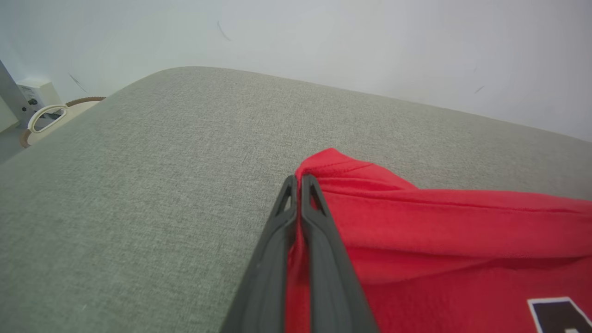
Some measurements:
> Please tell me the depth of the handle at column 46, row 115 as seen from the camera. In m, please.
~0.495 metres.
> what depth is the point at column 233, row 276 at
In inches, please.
~4.8 inches.
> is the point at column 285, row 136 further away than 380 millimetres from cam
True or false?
False.
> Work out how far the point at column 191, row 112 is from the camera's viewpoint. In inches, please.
~9.1 inches.
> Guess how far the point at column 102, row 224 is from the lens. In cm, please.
~13.6 centimetres.
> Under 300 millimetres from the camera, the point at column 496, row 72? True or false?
False.
